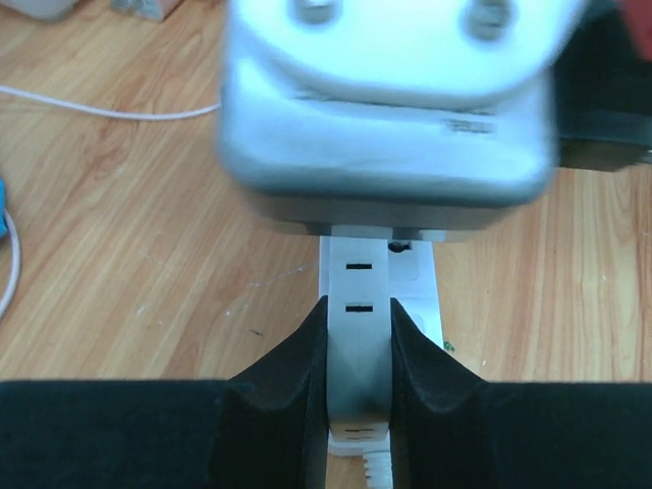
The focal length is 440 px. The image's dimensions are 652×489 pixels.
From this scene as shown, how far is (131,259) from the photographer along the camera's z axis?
22.6cm

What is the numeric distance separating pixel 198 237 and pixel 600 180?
22.4 centimetres

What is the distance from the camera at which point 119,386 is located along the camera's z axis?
0.119ft

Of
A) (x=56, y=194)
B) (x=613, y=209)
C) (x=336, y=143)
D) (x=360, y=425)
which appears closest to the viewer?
(x=336, y=143)

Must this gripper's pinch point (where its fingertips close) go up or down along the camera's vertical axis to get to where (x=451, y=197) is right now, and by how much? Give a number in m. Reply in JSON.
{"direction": "up", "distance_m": 0.026}

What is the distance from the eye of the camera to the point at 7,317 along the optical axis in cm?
21.4

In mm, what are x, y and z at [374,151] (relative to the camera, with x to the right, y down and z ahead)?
(6, -10, 49)

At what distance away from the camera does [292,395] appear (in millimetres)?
68

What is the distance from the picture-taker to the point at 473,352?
0.636 ft

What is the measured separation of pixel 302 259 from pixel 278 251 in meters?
0.013

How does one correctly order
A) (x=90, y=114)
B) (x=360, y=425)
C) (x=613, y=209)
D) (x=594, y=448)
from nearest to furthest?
1. (x=594, y=448)
2. (x=360, y=425)
3. (x=613, y=209)
4. (x=90, y=114)

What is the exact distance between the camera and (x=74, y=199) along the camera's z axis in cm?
24.6

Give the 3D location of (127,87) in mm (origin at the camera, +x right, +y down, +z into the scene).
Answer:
(-124, -99, 287)

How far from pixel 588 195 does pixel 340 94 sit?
0.234 m

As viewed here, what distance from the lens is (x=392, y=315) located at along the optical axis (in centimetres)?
12.1

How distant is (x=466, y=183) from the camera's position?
0.049 meters

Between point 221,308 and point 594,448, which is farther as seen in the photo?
point 221,308

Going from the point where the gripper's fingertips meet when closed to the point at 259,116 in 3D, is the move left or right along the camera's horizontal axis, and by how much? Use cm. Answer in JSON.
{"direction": "left", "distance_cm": 2.0}

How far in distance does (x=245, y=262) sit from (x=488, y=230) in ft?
0.413

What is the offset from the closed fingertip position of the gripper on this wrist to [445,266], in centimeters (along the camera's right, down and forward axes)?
(4.8, -0.9, 6.8)

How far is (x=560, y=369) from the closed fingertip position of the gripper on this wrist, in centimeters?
10.7

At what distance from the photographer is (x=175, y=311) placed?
211 mm

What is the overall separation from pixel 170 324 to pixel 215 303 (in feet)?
0.072

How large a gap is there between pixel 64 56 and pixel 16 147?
78mm

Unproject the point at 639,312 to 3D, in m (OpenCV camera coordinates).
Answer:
(0.151, 0.033, 0.198)

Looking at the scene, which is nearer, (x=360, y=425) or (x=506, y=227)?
(x=360, y=425)
